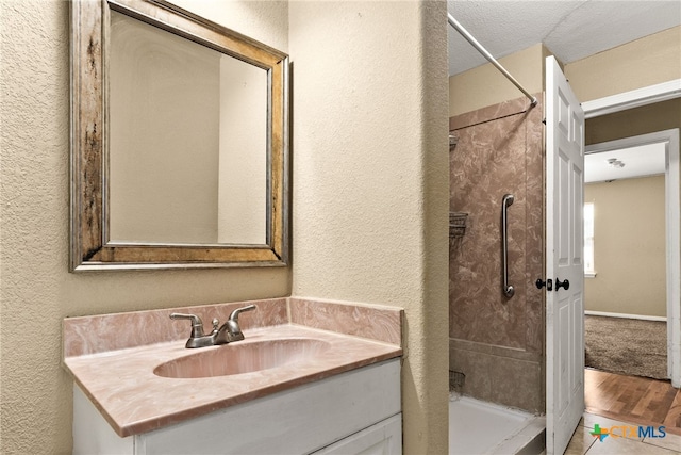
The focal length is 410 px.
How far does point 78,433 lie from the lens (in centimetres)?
100

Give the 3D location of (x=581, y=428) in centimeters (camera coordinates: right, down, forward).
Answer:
(140, 117, 237)

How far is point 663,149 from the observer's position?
471cm

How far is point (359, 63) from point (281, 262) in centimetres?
74

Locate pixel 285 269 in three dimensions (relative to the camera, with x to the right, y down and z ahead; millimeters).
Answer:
(-206, 156, 1539)

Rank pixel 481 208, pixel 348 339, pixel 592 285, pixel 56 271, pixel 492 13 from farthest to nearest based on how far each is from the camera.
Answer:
pixel 592 285 > pixel 481 208 > pixel 492 13 > pixel 348 339 > pixel 56 271

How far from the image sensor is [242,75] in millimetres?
1452

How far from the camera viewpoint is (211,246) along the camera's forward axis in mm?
1342

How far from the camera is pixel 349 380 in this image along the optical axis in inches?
40.4

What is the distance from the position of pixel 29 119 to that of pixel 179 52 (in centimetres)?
48

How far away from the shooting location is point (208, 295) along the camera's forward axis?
4.37 feet

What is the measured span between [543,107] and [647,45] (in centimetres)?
76

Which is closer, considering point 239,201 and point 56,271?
point 56,271

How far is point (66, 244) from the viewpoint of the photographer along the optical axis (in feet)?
3.47

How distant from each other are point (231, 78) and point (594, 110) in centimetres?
239

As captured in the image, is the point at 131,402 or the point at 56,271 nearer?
the point at 131,402

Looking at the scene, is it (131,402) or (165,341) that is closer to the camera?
(131,402)

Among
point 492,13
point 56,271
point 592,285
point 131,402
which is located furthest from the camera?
point 592,285

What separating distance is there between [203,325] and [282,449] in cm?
54

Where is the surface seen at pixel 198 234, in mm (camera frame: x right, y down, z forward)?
(-461, 24, 1328)

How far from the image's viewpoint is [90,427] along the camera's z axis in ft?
2.98

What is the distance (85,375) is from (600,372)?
3.82 m

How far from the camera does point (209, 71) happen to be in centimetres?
137
